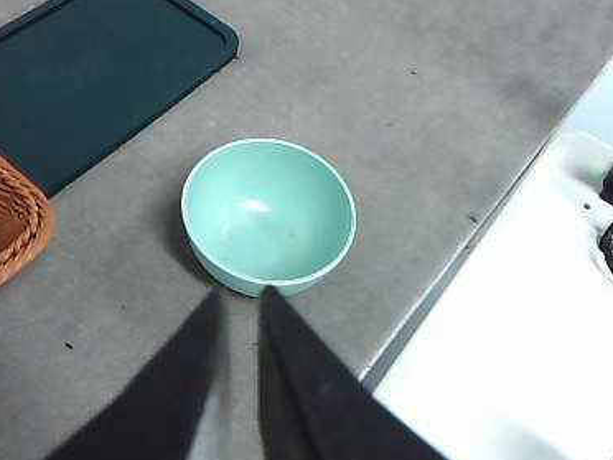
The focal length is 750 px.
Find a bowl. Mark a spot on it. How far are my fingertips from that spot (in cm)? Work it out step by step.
Where the fingertips would meet: at (250, 309), depth ≈ 12.3 cm
Bowl: at (269, 215), depth ≈ 56.3 cm
Ahead = object depth − fingertip depth = 56.3 − 12.3 = 44.0 cm
Right of the fingertips ≈ 1.8 cm
Down from the fingertips ≈ 3.5 cm
Distance = √(ahead² + right² + down²) = √(44.0² + 1.8² + 3.5²) = 44.2 cm
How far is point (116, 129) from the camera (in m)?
0.60
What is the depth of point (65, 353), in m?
0.48
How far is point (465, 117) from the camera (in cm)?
66.6
